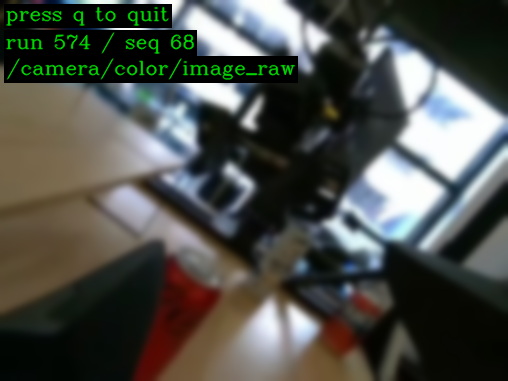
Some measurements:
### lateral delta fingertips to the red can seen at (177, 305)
left: 6.4 cm

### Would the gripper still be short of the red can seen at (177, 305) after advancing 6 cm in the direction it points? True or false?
true

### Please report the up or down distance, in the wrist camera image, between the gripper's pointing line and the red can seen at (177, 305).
down: 13.0 cm

